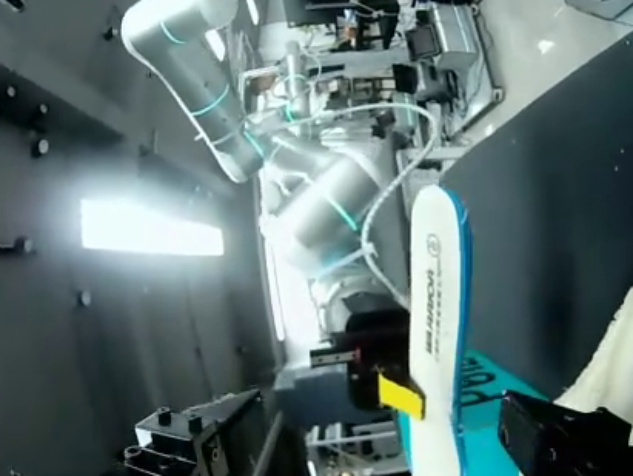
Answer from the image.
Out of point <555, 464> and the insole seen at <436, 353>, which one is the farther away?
The insole seen at <436, 353>.
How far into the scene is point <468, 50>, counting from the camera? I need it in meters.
1.539 m.
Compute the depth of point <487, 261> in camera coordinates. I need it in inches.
19.1 in.
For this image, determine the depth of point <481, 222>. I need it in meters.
0.497 m.
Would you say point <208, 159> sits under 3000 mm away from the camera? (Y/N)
N.
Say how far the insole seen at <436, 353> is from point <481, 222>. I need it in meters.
0.407 m.
